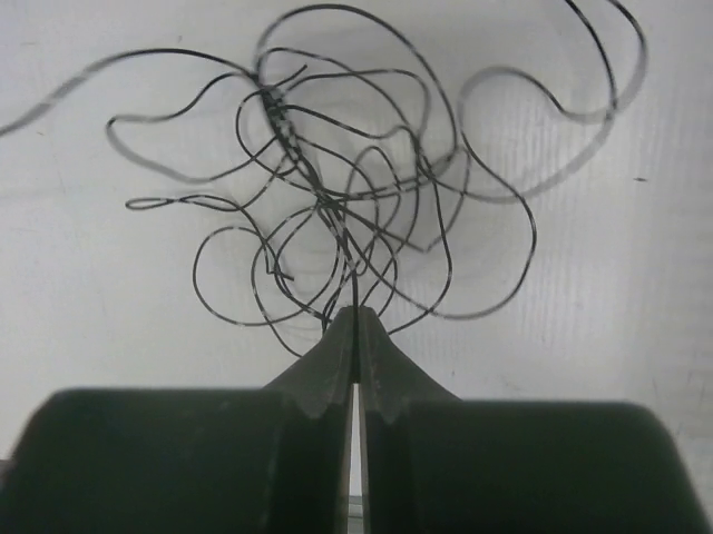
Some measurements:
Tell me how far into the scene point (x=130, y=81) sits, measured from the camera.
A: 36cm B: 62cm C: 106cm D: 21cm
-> D
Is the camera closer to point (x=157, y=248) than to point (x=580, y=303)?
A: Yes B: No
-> B
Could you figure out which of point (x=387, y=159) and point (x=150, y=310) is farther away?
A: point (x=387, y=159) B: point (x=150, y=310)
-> B
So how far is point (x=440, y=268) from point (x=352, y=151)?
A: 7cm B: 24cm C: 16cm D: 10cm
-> A
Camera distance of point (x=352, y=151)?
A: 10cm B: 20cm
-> B
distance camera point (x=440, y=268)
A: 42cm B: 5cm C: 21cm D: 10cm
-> C
